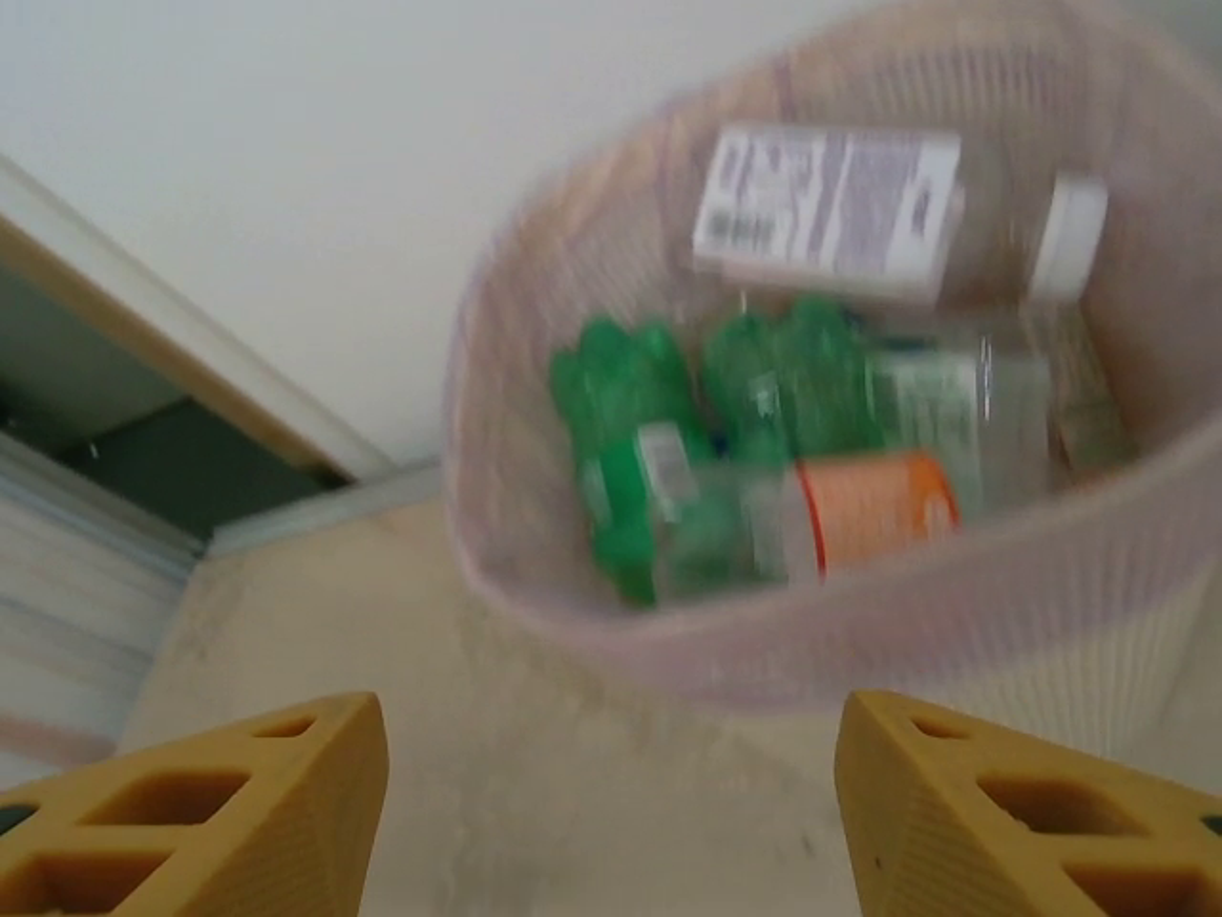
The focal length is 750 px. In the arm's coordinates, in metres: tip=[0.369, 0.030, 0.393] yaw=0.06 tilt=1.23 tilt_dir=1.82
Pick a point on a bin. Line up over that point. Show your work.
Bin: at (631, 633)
Going straight down, the gripper lands: below the picture
Gap right in the picture: about -0.036 m
Gap up in the picture: about 0.057 m
Picture right, in the arm's axes = (cos(yaw), sin(yaw)) = (cos(0.06), sin(0.06)) = (0.998, 0.060)
Picture up, in the arm's axes = (-sin(yaw), cos(yaw)) = (-0.060, 0.998)
Move = gap right * picture right + gap up * picture up = -0.036 * (0.998, 0.060) + 0.057 * (-0.060, 0.998) = (-0.039, 0.055) m
Goal = tip + move = (0.369, 0.030) + (-0.039, 0.055) = (0.330, 0.085) m
Length of the move = sqrt((-0.039)^2 + 0.055^2) = 0.067 m
Lined up already (within 0.02 m)? 0.067 >= 0.02, so no
